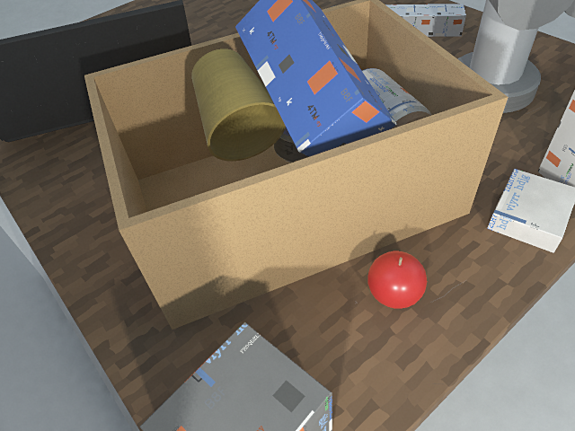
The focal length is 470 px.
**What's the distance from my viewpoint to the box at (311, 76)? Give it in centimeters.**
The box at (311, 76) sits about 45.0 centimetres away.

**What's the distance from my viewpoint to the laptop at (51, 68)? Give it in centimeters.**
The laptop at (51, 68) sits about 62.9 centimetres away.

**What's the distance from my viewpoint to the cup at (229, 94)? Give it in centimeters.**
The cup at (229, 94) sits about 47.3 centimetres away.

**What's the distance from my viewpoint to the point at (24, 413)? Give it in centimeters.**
The point at (24, 413) sits about 42.1 centimetres away.

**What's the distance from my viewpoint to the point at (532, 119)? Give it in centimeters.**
The point at (532, 119) sits about 69.2 centimetres away.

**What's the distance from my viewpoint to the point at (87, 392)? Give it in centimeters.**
The point at (87, 392) sits about 80.7 centimetres away.

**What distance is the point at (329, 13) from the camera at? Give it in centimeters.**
I'd say 60.1 centimetres.

